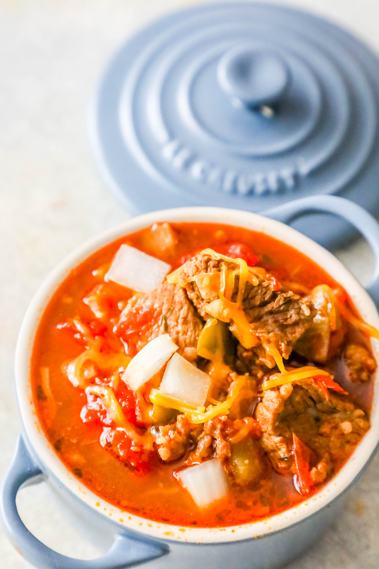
the chunk of beef at x=257, y=304 actual length = 3.6 centimetres.
the diced white onion at x=137, y=269 width estimate = 1.1 centimetres.
the diced tomato chunk at x=301, y=464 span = 1.6 centimetres.
required jaw opening for the lid knob = 2.5 centimetres.
depth to the diced white onion at x=137, y=269 = 24.0 centimetres.
the lid knob/the diced tomato chunk at x=301, y=464 farther from lens = The lid knob.
the chunk of beef at x=257, y=304 observed depth = 21.8 centimetres.
